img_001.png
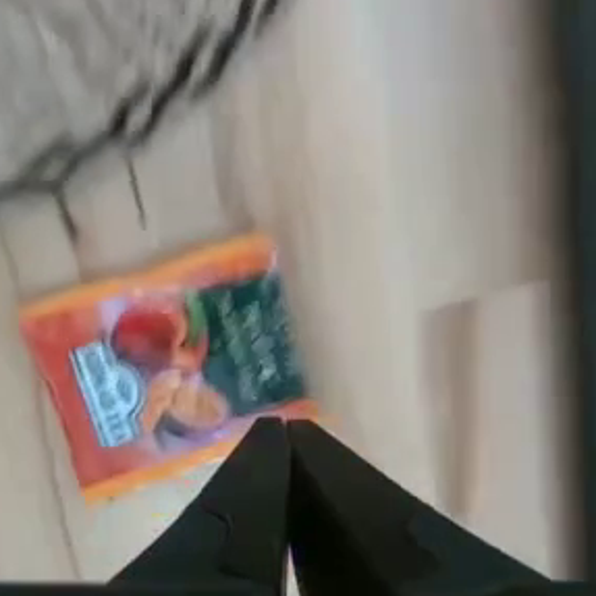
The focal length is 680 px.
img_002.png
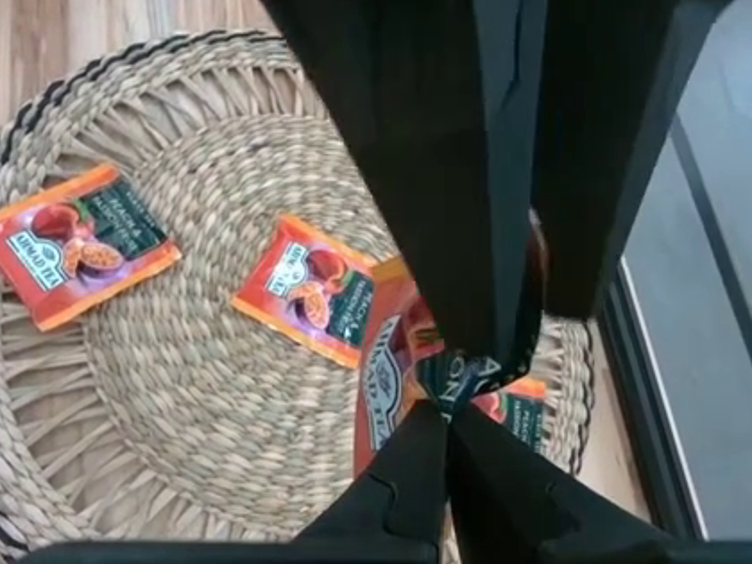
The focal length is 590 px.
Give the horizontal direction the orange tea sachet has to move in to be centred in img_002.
Right
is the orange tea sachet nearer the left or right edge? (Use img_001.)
Left
